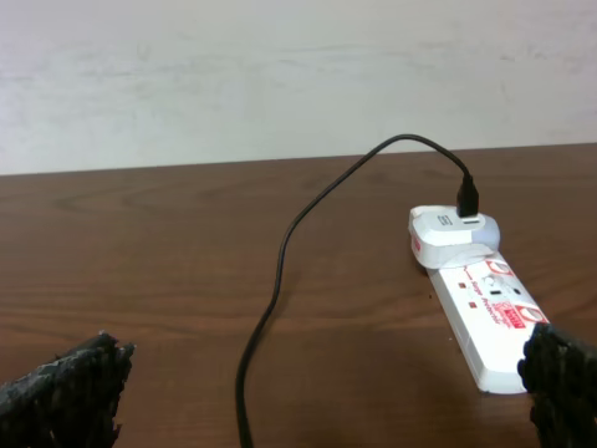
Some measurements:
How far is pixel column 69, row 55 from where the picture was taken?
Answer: 54.3 cm.
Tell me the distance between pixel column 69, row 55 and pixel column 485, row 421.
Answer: 62.2 cm.
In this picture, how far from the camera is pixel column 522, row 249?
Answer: 38.3 cm.
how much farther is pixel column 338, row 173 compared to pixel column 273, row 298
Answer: 20.8 cm.
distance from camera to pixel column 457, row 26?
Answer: 51.9 cm.
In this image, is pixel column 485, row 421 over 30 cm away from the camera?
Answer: No.
